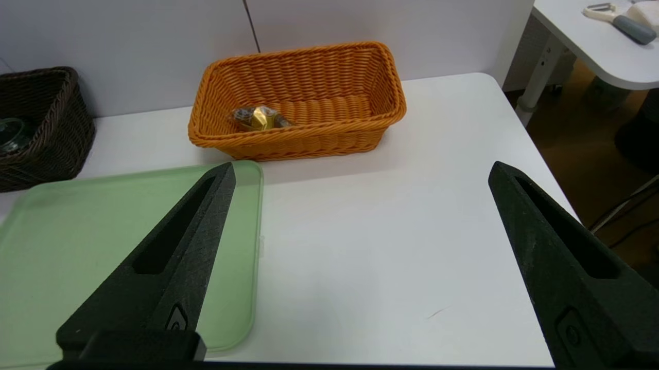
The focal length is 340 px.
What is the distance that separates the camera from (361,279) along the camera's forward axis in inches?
15.33

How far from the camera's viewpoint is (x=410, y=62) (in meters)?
0.575

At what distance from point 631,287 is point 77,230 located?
1.912ft

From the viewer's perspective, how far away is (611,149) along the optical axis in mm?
1408

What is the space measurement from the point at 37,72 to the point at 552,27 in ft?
3.101

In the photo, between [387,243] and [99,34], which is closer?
[387,243]

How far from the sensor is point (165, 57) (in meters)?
0.542

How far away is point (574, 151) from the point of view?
141.7cm

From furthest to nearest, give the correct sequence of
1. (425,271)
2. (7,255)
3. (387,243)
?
1. (7,255)
2. (387,243)
3. (425,271)

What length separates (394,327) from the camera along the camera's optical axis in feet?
1.165

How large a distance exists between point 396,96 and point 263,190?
0.740ft

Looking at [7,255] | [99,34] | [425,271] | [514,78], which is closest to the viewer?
[425,271]

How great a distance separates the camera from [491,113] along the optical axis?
20.93 inches

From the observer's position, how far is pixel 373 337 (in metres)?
0.351

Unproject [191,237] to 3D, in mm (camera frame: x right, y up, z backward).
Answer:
(-35, -12, -82)

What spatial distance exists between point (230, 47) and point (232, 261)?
0.342m

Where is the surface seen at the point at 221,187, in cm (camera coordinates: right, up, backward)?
(-3.5, 0.0, -10.5)

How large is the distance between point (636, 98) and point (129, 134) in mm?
2072

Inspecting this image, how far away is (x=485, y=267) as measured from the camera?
0.384 metres

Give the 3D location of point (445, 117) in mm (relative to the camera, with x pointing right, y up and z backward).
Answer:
(181, 112, -537)

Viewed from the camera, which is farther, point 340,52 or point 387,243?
point 340,52

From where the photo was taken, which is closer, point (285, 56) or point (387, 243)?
point (387, 243)

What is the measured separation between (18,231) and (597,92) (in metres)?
2.051
